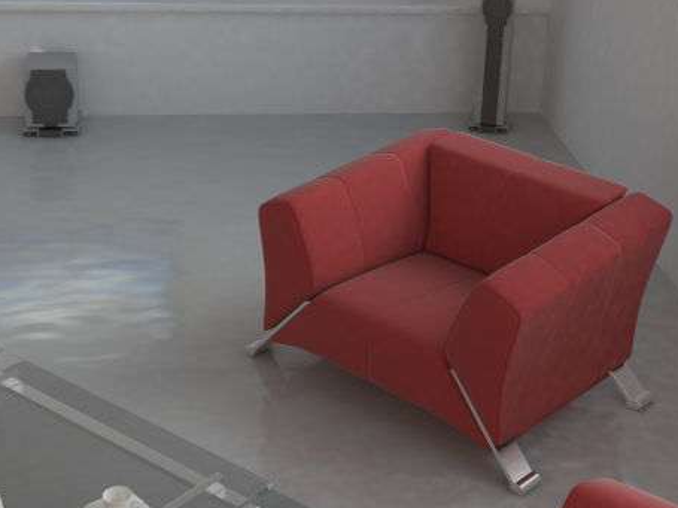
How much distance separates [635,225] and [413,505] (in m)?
1.20

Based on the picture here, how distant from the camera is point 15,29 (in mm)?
7094

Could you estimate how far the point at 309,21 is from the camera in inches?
286

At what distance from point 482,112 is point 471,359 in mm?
3313

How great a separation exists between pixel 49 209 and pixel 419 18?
2402 millimetres

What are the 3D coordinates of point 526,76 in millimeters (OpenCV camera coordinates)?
(1087, -1025, 7557)

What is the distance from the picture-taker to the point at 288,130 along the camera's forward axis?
7.24 meters

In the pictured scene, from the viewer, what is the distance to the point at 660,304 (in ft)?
18.0

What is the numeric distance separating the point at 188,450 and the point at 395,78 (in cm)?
396

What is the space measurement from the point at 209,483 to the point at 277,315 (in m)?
1.12

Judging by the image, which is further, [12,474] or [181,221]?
[181,221]

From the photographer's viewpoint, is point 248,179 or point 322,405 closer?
point 322,405

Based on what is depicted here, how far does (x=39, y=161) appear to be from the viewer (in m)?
6.70

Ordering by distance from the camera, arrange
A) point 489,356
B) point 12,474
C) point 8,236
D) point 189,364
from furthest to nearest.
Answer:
point 8,236, point 189,364, point 489,356, point 12,474

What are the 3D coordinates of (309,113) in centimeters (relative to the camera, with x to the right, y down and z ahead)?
(-17, -80, 749)

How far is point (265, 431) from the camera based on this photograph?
454 cm

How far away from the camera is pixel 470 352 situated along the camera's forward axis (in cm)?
418

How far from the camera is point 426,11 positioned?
7.27 meters

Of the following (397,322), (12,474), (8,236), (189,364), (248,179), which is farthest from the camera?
(248,179)

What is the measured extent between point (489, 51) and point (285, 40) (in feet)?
3.73

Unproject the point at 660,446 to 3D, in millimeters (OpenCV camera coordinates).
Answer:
(1096, 652, 4523)

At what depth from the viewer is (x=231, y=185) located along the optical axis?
21.3ft

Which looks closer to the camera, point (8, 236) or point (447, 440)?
point (447, 440)
